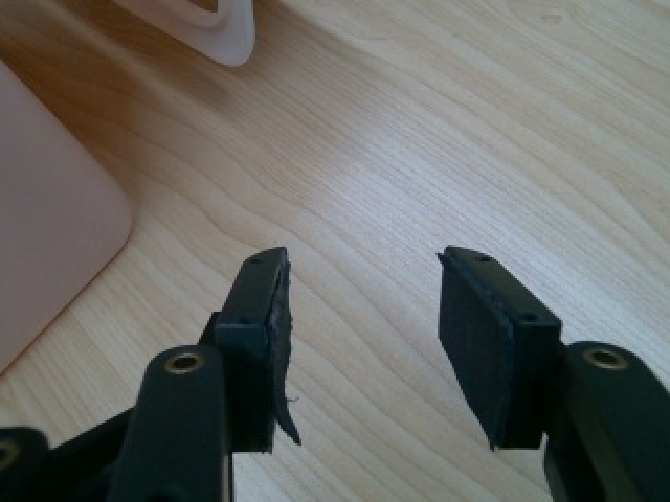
Operator: What's the z-distance of the spot at pixel 482,302 from the camera, in centimetres?
Robot: about 8.0 centimeters
Operator: In terms of distance to the camera, which is greater: the spot at pixel 199,270 or the spot at pixel 70,128?
Robot: the spot at pixel 70,128
Operator: So how far away from us is the spot at pixel 300,335 in this picture, in centimetres?
Robot: about 18.0 centimeters
Operator: Where along the depth axis is the spot at pixel 417,189, counting from the camera, in centimetres?
Robot: about 19.9 centimeters
